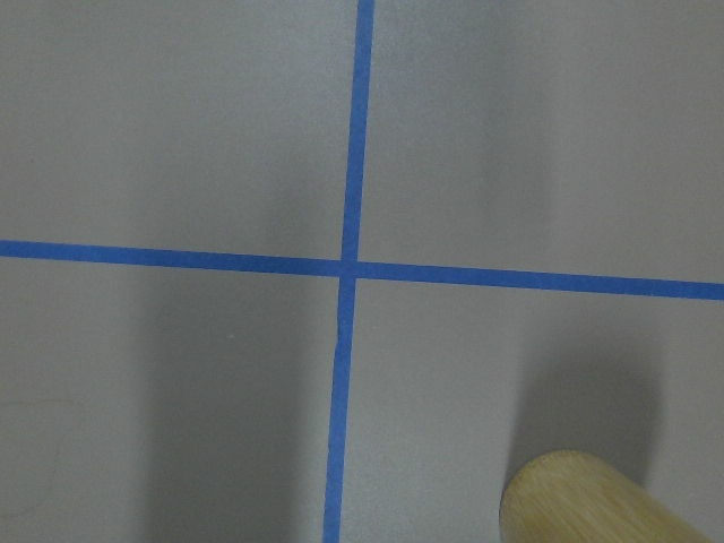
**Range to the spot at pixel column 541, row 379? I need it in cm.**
30.7 cm from the camera.

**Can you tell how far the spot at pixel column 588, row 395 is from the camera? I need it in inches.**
Depth: 12.1 in.

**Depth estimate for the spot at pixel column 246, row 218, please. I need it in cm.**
Roughly 31.1 cm.

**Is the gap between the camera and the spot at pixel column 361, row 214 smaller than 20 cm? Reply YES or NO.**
NO

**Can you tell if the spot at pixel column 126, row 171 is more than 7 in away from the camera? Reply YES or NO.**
YES

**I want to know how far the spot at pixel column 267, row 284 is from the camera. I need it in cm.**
That's 31.0 cm.

